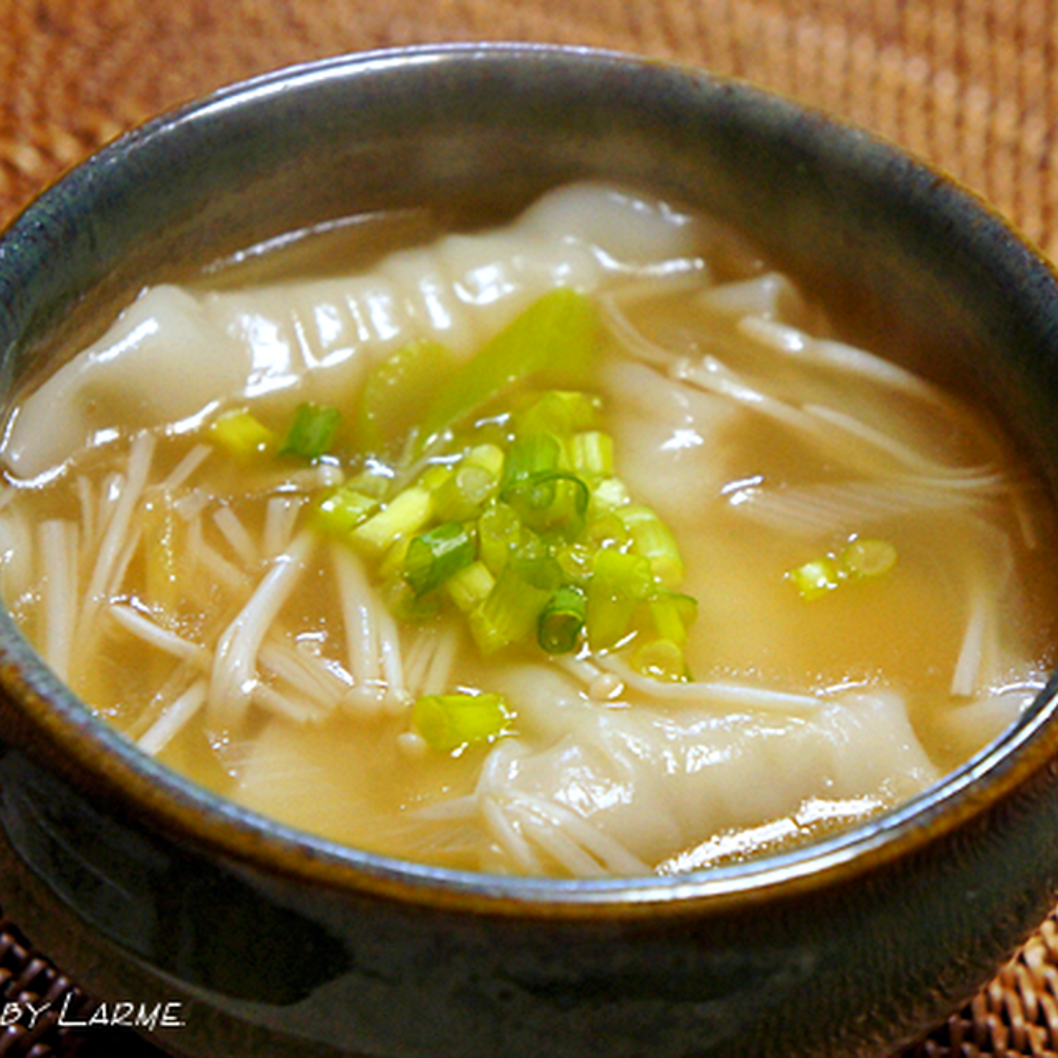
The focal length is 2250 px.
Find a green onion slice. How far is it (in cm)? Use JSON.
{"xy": [460, 719], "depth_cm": 24.9}
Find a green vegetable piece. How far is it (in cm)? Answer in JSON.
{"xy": [521, 359], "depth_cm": 29.4}
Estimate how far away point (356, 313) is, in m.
0.294
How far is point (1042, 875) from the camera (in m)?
0.226
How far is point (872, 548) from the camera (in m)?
0.274
